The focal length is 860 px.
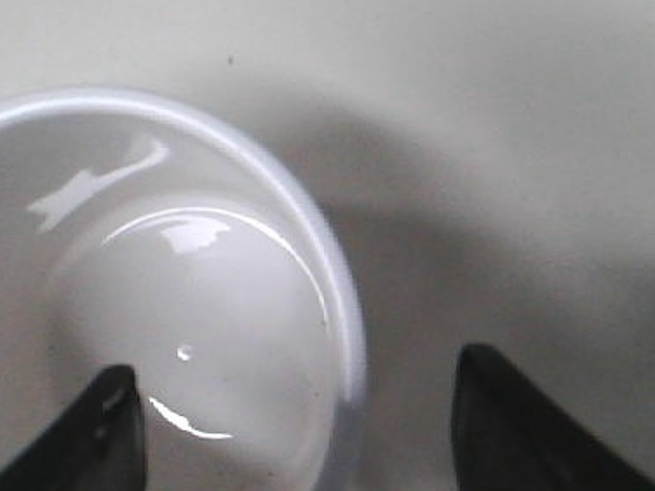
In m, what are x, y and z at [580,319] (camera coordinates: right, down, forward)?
(0.064, 0.018, 0.222)

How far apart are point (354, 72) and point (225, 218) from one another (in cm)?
5.3

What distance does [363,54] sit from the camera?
23.2 centimetres

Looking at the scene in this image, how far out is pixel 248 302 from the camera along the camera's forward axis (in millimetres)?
223

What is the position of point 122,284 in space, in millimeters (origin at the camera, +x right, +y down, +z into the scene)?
(-53, 10, 222)

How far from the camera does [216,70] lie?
23.3 centimetres

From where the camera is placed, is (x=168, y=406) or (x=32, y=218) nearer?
(x=32, y=218)

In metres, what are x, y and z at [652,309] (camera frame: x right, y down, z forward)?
(0.081, 0.016, 0.222)

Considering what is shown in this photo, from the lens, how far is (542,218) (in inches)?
8.86

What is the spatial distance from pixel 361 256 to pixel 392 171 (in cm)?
2.4

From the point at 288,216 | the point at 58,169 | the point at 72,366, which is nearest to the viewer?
the point at 288,216

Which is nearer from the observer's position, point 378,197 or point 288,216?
point 288,216

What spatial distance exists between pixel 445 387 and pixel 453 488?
2.4 centimetres

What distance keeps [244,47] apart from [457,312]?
0.092 m

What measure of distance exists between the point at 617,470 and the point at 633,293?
0.146 metres

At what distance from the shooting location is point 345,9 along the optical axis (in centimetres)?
23.3

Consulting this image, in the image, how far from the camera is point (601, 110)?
227 millimetres

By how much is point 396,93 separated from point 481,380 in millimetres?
137

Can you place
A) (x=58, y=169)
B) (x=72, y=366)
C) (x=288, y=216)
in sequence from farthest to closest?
(x=72, y=366), (x=58, y=169), (x=288, y=216)

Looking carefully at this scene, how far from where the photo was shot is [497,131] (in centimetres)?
22.8

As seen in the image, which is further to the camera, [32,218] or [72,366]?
[72,366]

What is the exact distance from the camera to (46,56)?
0.236 meters

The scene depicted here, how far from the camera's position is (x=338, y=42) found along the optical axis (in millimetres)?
232
